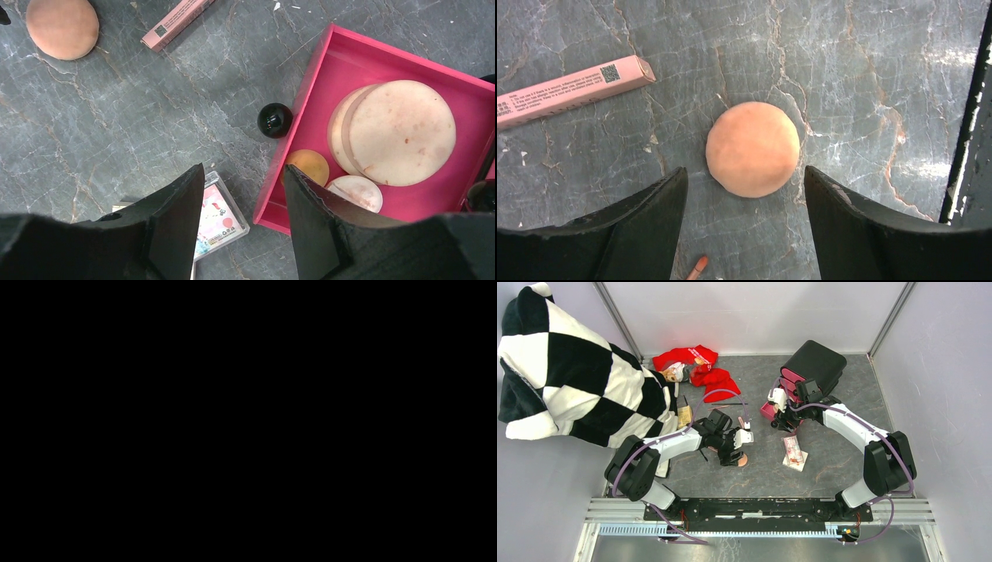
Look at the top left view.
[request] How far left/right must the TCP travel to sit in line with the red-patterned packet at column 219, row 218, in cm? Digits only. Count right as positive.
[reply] -2.2
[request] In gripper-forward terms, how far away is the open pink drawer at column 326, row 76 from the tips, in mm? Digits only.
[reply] 111
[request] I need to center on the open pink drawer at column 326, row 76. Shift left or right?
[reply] right
